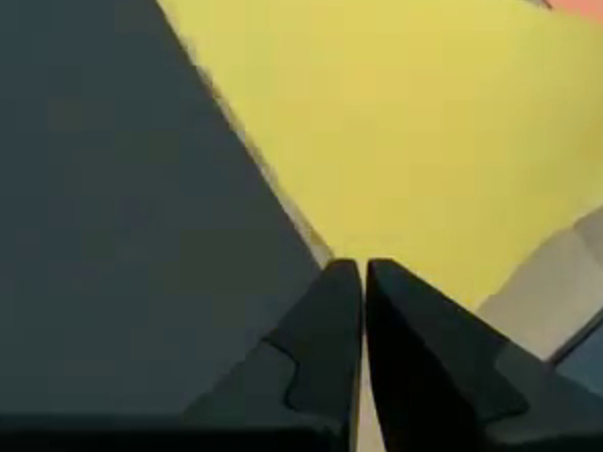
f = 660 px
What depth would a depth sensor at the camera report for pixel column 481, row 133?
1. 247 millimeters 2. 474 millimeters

2.

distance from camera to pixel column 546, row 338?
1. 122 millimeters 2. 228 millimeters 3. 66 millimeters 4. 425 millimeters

4.

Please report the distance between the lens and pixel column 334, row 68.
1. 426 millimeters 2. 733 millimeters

1.

